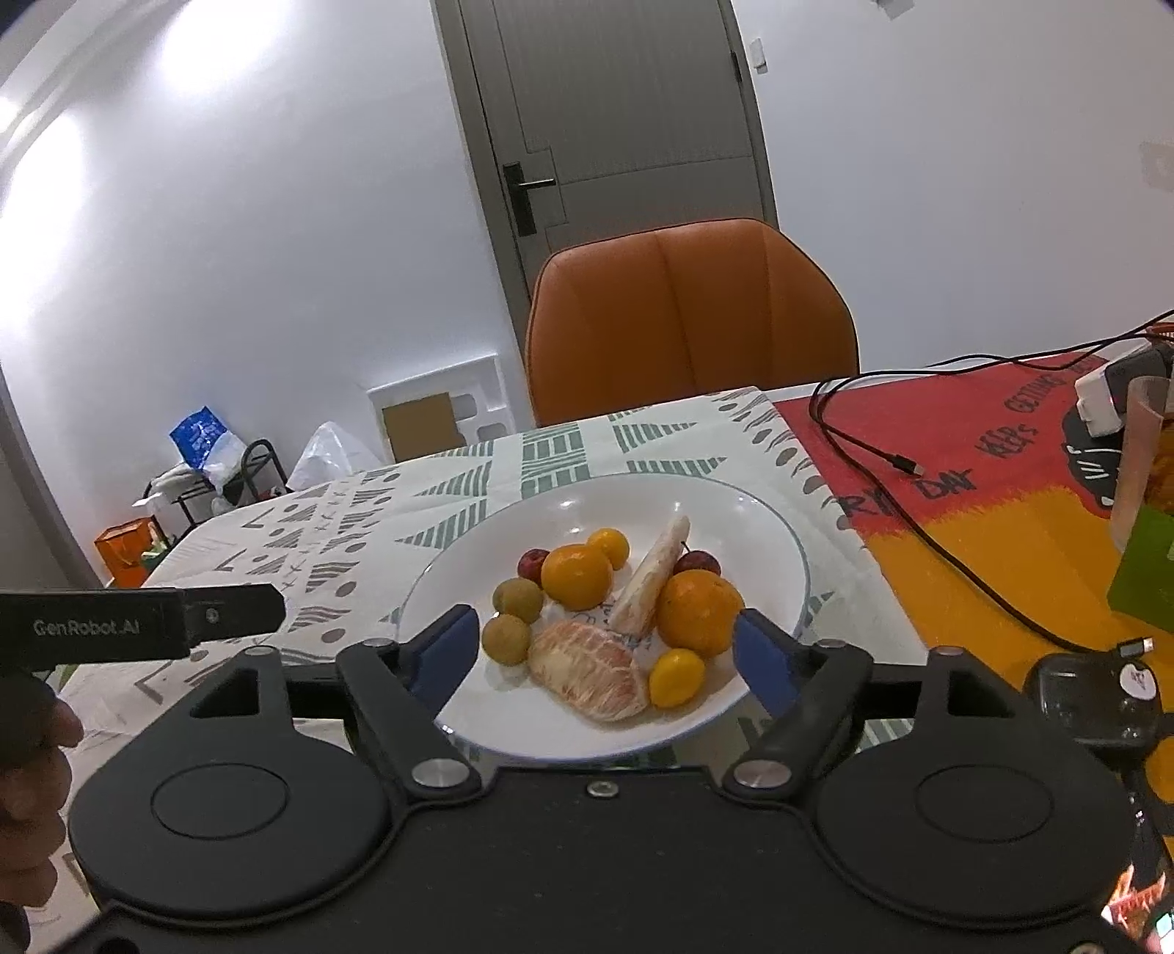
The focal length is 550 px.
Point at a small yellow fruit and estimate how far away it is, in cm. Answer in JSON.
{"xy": [679, 674], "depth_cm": 22.1}
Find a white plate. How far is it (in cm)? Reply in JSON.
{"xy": [499, 710], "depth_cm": 23.7}
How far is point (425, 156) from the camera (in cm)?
138.9
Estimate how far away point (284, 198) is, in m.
1.383
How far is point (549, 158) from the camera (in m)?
1.426
